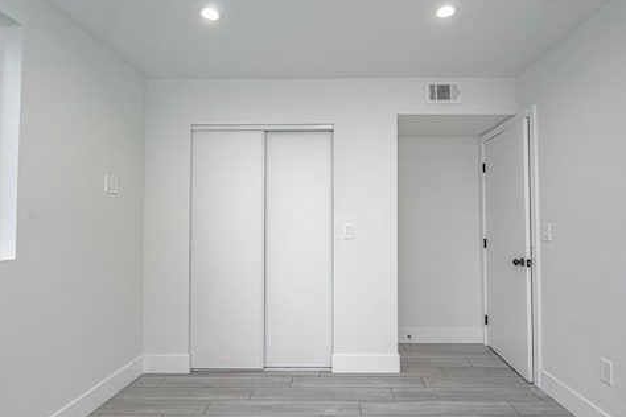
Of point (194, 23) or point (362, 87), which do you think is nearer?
point (194, 23)

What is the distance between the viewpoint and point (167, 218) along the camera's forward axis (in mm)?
3095

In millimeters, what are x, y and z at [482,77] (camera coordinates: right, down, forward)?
(1468, -1127, 2952)

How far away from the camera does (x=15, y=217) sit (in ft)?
6.26

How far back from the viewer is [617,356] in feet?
5.91

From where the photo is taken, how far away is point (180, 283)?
10.0 feet

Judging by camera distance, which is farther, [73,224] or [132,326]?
[132,326]

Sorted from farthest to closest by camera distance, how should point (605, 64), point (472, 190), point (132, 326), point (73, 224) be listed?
point (472, 190), point (132, 326), point (73, 224), point (605, 64)

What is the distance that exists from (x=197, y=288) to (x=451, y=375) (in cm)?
225

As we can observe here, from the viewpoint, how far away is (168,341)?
3046mm

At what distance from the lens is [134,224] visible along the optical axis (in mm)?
2958

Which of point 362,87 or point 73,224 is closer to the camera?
point 73,224

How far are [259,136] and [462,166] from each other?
2.14m

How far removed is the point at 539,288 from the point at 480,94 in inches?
65.6

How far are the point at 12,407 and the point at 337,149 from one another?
8.43 feet

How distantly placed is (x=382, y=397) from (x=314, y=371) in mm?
721

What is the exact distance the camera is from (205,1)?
206cm

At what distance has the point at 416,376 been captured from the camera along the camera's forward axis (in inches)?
110

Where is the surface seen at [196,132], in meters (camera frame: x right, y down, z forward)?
(-1.01, -0.66, 3.19)

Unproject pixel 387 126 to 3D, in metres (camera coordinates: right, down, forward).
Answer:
(0.65, -0.71, 3.00)

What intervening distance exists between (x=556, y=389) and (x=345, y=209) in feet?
6.58

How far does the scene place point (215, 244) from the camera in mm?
3100

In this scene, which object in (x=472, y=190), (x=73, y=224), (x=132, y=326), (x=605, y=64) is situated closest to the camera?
(x=605, y=64)
